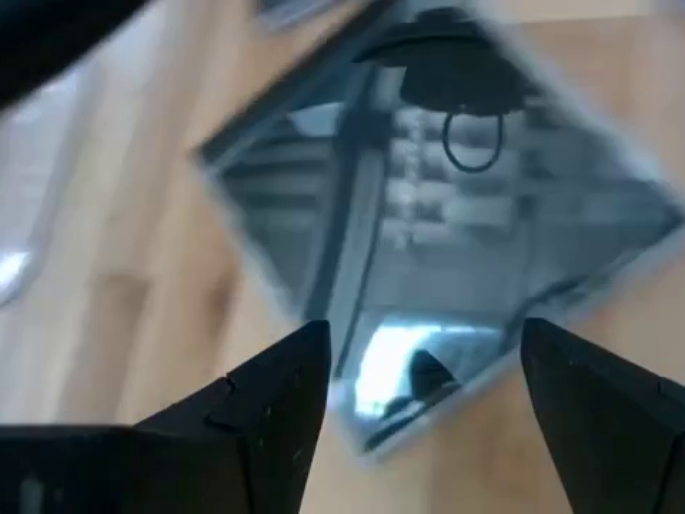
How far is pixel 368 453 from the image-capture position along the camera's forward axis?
0.505 ft

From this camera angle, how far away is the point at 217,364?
187mm

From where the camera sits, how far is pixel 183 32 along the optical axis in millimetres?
248

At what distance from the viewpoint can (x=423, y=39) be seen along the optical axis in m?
0.186

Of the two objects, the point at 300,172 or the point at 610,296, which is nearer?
the point at 610,296

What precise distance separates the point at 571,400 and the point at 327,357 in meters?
0.050

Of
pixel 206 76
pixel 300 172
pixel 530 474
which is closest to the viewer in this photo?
pixel 530 474

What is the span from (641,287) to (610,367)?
0.075m

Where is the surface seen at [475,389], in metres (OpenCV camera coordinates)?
(0.043, 0.042, 0.145)

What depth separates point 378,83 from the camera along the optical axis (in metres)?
0.188

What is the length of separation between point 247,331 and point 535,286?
10.9cm

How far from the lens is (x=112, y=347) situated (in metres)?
0.211

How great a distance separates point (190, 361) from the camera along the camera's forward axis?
0.632 ft

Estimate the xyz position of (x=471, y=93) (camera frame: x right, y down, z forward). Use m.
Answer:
(0.049, -0.061, 0.170)

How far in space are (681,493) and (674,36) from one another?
16.1 cm

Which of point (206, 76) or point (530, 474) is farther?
point (206, 76)

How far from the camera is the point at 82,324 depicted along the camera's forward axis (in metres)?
0.222
